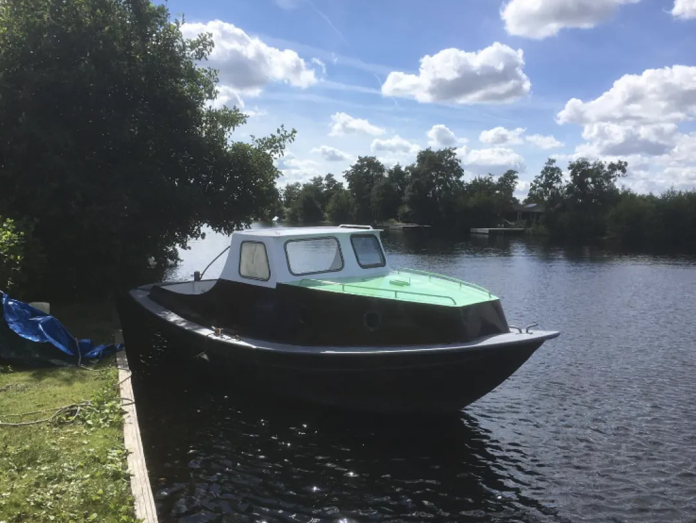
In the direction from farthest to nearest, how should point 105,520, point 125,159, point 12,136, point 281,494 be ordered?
point 125,159 > point 12,136 > point 281,494 > point 105,520

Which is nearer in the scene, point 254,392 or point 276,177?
point 254,392

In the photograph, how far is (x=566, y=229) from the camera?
3160 inches

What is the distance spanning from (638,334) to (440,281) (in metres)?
10.5

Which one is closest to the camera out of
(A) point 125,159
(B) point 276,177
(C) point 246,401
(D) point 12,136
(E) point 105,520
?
(E) point 105,520

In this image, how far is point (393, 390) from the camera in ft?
29.8

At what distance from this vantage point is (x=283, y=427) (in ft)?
31.3

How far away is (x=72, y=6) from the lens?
1577 centimetres

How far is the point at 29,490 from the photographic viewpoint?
583 centimetres

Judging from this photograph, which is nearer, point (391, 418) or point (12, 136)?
point (391, 418)

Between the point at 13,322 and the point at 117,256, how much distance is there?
6.38m

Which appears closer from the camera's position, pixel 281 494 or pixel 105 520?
pixel 105 520

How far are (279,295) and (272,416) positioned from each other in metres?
2.15

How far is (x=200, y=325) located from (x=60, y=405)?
399 centimetres

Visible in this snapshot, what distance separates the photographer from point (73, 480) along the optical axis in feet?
20.1

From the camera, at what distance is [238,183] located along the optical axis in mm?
19607

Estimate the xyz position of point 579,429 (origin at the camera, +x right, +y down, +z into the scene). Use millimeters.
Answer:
(4130, 3015, 10258)

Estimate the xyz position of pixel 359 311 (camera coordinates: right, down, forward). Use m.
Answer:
(0.18, 0.82, 9.35)

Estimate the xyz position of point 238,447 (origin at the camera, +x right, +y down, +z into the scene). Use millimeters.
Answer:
(-1716, 2909, 8813)

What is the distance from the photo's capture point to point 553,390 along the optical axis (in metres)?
12.5

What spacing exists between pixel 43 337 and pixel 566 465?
9446 mm

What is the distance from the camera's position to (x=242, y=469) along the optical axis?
8154 mm

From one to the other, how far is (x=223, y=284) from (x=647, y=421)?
8.49 m
